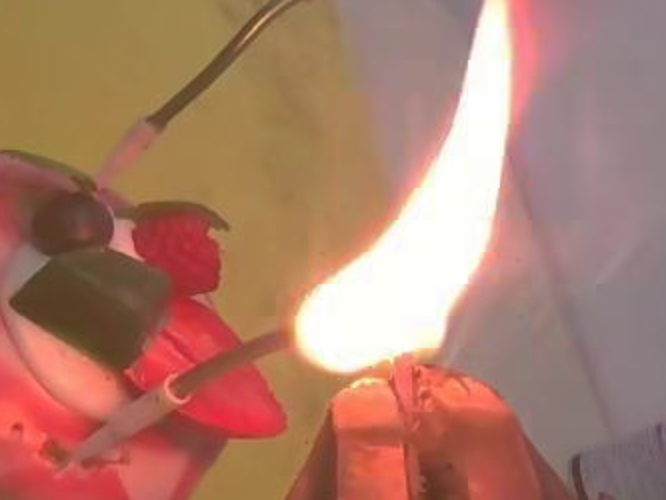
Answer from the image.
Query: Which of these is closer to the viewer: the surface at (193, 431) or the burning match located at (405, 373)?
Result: The burning match located at (405, 373) is in front.
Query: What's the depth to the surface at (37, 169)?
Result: Around 169 millimetres.
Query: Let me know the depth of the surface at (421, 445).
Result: That's 79 millimetres.
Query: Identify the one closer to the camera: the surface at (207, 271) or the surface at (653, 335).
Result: The surface at (207, 271) is closer.
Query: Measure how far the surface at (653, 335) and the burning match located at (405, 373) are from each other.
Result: Approximately 591 millimetres.
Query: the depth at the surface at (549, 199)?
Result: About 741 millimetres from the camera.
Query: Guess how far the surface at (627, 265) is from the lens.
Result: It's 664 millimetres away.
